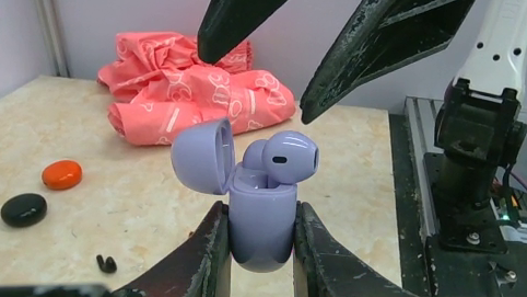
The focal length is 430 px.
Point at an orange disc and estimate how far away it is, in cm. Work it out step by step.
Position in the image: (62, 174)
Edges: (42, 174), (81, 174)
Size in pixels = 81 - 42 = 39 px
Physical size ≈ 4.8 cm
Depth = focal length * physical size / size in pixels = 430 * 4.8 / 39 = 52.9 cm
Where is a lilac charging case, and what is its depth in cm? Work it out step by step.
Position in the image: (261, 209)
Edges: (198, 125), (289, 257)
Size in pixels = sqrt((289 - 198)^2 + (257 - 125)^2) = 160 px
Physical size ≈ 4.7 cm
Depth = focal length * physical size / size in pixels = 430 * 4.7 / 160 = 12.6 cm
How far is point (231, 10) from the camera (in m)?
0.14
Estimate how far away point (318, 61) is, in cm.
81.3
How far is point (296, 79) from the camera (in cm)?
83.9
